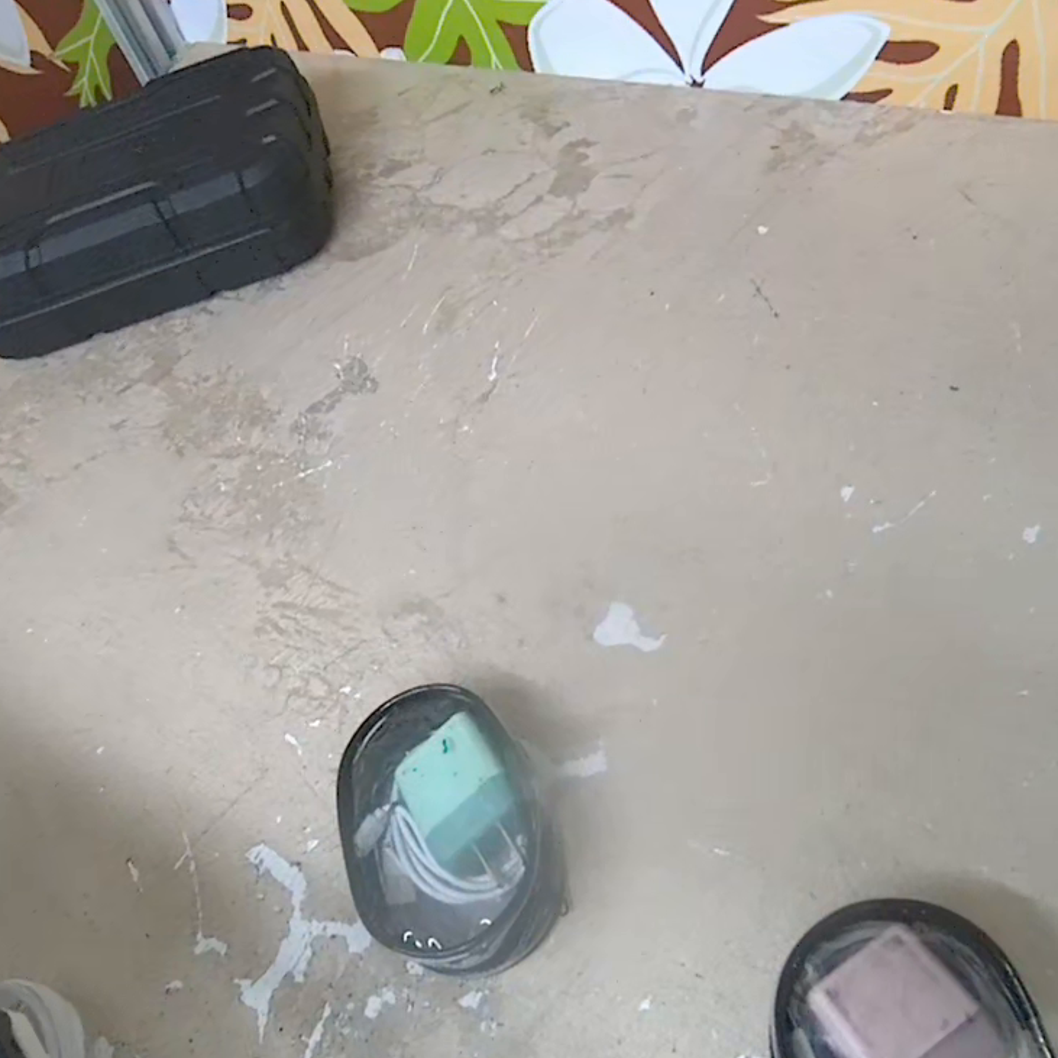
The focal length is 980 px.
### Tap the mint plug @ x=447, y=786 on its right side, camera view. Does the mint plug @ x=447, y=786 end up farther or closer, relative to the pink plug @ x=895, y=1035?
Farther

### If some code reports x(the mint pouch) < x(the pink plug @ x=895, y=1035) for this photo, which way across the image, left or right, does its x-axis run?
Right

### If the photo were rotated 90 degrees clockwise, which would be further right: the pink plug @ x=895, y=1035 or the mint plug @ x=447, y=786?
The mint plug

